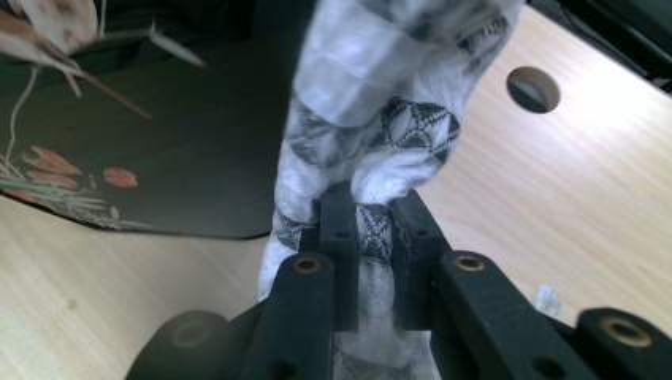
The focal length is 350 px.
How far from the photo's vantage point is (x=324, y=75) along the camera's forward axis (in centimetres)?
8.1

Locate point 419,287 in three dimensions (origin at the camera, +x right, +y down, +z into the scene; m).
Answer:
(0.019, 0.022, 0.078)

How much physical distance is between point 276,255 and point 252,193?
8.7 centimetres

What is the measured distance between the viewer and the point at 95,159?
151 mm

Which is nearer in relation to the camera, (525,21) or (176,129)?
(176,129)

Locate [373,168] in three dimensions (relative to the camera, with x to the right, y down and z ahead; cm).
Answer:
(1.1, -0.6, 9.6)

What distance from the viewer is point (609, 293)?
24.3 cm

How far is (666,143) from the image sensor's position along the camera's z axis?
0.288 meters

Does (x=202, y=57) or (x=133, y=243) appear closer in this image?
(x=202, y=57)

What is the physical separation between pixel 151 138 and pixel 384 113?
98 millimetres

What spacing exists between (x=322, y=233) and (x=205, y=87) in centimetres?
7.0

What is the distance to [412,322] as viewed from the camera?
0.266 feet

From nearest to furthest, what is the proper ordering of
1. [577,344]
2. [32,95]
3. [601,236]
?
[577,344] < [32,95] < [601,236]

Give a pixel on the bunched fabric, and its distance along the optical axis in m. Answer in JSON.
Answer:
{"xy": [381, 133], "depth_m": 0.097}

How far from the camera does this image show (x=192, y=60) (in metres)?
0.105

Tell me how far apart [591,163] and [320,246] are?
0.293 metres

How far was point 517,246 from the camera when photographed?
0.250 m

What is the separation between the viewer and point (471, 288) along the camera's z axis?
0.063m
